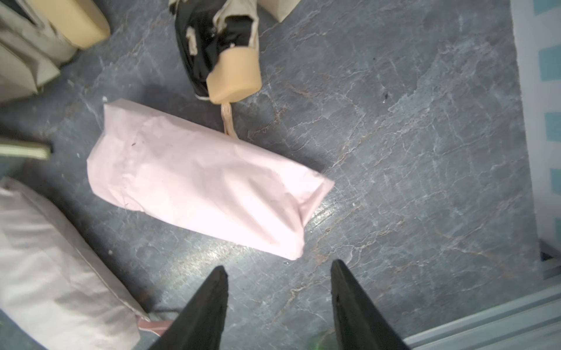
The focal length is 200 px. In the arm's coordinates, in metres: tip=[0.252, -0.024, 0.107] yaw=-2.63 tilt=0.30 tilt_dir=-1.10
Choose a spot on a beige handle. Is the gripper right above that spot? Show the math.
Beige handle: pixel (235, 79)
Going straight down, the gripper lands at: (275, 218)
Error right in the image: about -0.027 m
Error up in the image: about 0.099 m
Image right, in the arm's axes = (cos(yaw), sin(yaw)) = (cos(-2.63), sin(-2.63)) = (-0.872, -0.490)
Image up, in the arm's axes = (-sin(yaw), cos(yaw)) = (0.490, -0.872)
Move = error right * image right + error up * image up = -0.027 * (-0.872, -0.490) + 0.099 * (0.490, -0.872) = (0.072, -0.073) m
Goal = tip + move = (0.252, -0.024) + (0.072, -0.073) = (0.324, -0.097) m
Length of the move = sqrt(0.072^2 + (-0.073)^2) = 0.103 m
Lined up (within 0.02 m)? 0.103 >= 0.02, so no
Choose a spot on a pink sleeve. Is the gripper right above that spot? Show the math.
Pink sleeve: pixel (200, 187)
Going straight down, the gripper lands at: (275, 218)
Error right in the image: about -0.064 m
Error up in the image: about 0.025 m
Image right, in the arm's axes = (cos(yaw), sin(yaw)) = (cos(-2.63), sin(-2.63)) = (-0.872, -0.490)
Image up, in the arm's axes = (-sin(yaw), cos(yaw)) = (0.490, -0.872)
Move = error right * image right + error up * image up = -0.064 * (-0.872, -0.490) + 0.025 * (0.490, -0.872) = (0.068, 0.010) m
Goal = tip + move = (0.252, -0.024) + (0.068, 0.010) = (0.320, -0.014) m
Length of the move = sqrt(0.068^2 + 0.010^2) = 0.069 m
Lined up (within 0.02 m)? 0.069 >= 0.02, so no
